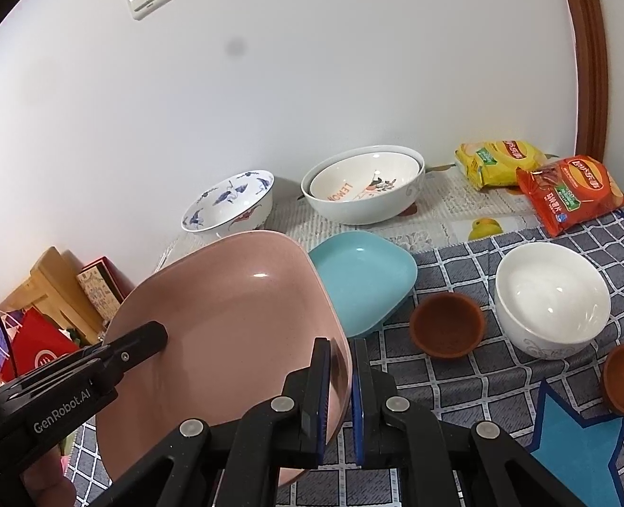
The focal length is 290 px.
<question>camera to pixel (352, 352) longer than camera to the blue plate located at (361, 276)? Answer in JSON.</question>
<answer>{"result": false}</answer>
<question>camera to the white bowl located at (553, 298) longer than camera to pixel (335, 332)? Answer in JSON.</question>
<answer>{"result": true}</answer>
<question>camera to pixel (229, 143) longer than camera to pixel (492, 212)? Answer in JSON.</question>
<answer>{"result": true}</answer>
